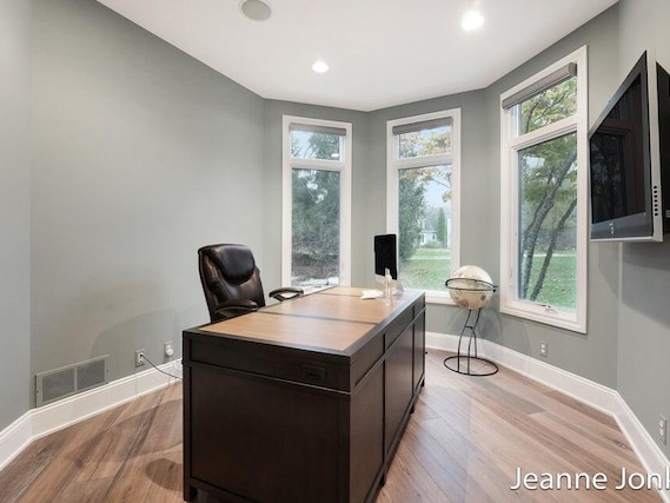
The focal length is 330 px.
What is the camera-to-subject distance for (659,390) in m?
1.68

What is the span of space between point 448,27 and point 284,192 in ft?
7.51

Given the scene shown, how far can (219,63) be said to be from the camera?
3132mm

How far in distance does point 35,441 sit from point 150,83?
2593 mm

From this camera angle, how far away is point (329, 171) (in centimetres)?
417

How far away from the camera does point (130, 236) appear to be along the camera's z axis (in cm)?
254

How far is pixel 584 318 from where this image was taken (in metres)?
2.49

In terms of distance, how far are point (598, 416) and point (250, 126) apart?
406cm

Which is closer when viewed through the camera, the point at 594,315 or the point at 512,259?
the point at 594,315

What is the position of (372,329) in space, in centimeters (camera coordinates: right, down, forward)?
(18, 37, 157)

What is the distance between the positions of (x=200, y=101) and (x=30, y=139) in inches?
57.3

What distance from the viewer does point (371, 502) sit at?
148 centimetres

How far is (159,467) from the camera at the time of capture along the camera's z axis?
1781 mm

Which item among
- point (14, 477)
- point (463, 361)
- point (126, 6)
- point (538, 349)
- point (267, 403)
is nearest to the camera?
point (267, 403)

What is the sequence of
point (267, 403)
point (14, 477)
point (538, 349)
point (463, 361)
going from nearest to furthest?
point (267, 403), point (14, 477), point (538, 349), point (463, 361)

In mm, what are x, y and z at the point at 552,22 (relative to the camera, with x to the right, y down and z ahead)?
(1666, -1745, 2473)

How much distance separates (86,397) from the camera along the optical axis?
2285 mm

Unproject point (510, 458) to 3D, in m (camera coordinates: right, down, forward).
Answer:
(0.99, 1.17, 1.84)

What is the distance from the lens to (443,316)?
3773 millimetres

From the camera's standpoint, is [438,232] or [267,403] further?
[438,232]

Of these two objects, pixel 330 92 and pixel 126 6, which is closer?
pixel 126 6

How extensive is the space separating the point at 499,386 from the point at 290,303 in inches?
77.4

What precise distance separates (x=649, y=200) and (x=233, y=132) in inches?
132
